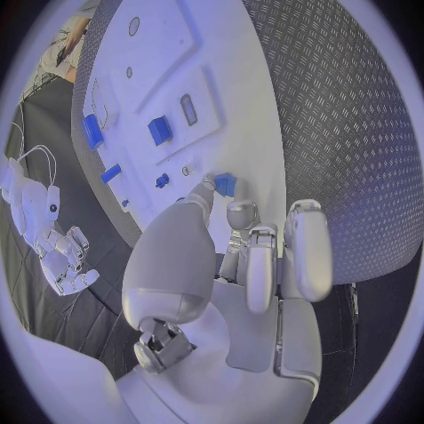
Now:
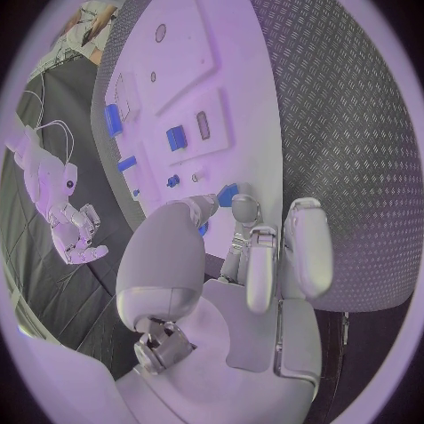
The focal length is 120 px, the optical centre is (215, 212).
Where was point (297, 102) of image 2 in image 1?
[289, 69]
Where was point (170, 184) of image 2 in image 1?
[159, 185]
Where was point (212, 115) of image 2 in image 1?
[198, 95]
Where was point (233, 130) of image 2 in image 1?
[222, 108]
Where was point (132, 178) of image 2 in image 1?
[119, 188]
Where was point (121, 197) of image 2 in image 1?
[111, 212]
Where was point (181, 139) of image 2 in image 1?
[166, 130]
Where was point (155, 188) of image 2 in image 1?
[143, 193]
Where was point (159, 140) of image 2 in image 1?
[142, 139]
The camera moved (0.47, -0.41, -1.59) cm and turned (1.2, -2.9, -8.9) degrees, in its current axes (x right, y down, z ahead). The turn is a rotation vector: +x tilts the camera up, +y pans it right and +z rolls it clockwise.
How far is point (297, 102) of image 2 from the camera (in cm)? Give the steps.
Match in image 1: (289, 69)
Lens distortion: too large to triangulate
Depth by eye ~ 7.3 cm
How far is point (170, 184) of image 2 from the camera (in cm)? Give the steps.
Match in image 1: (159, 185)
Lens distortion: too large to triangulate
Depth by eye ~ 16.9 cm
